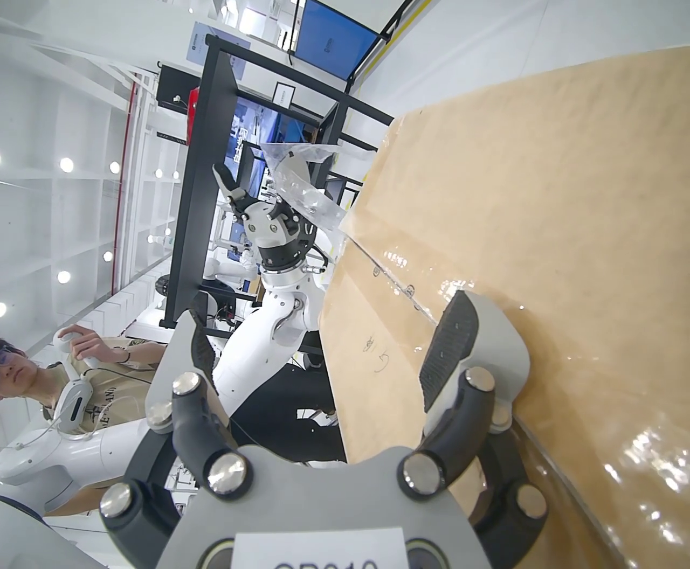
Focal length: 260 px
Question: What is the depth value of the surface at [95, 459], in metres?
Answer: Approximately 0.413m

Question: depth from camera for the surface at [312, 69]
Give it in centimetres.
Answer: Approximately 357.0cm

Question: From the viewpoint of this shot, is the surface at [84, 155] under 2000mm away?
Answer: No

